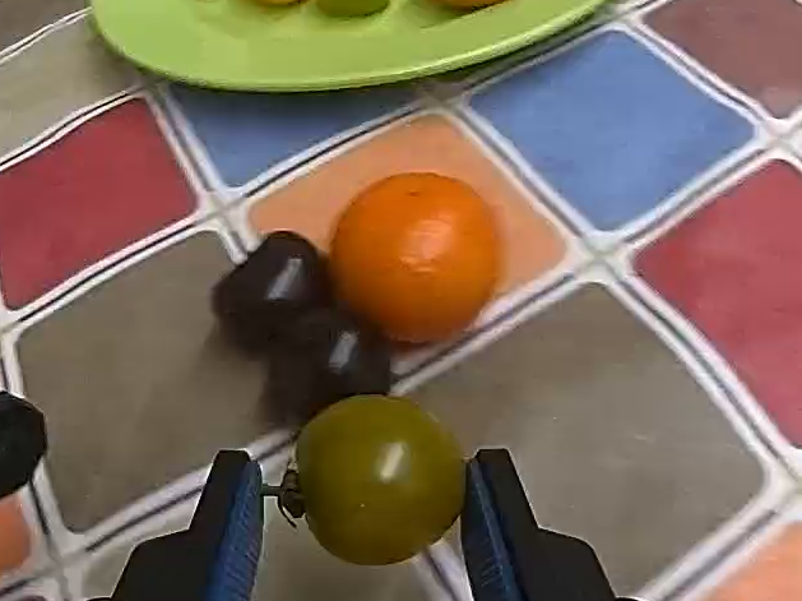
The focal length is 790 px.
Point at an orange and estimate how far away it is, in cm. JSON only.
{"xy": [415, 257], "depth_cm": 16.4}
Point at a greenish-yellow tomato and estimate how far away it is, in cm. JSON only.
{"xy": [379, 480], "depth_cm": 11.0}
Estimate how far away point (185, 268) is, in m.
0.214
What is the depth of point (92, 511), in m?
0.171
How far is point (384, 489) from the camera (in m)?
0.110
